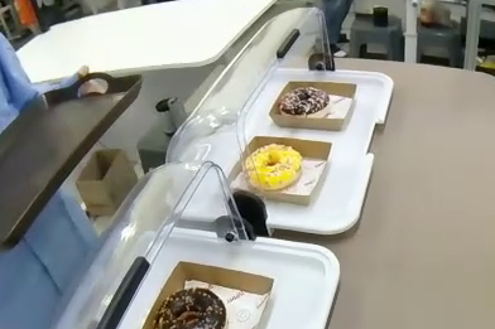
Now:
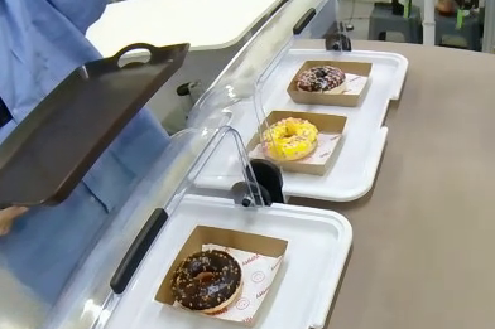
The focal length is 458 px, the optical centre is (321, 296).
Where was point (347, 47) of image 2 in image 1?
[331, 67]
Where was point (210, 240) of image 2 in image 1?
[193, 276]
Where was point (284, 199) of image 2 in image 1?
[269, 232]
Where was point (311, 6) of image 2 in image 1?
[294, 27]
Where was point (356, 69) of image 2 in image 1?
[341, 91]
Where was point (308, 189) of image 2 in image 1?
[293, 221]
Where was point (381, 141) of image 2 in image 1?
[368, 169]
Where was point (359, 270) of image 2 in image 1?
[347, 307]
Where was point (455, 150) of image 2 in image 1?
[443, 177]
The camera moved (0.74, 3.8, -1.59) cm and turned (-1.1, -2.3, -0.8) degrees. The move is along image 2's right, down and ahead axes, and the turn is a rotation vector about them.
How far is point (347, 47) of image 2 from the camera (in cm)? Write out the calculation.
In image 1: (331, 67)
Lens distortion: too large to triangulate
Estimated depth ≈ 87.9 cm
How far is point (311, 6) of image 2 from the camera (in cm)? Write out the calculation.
In image 1: (294, 27)
Lens distortion: too large to triangulate
Estimated depth ≈ 66.0 cm
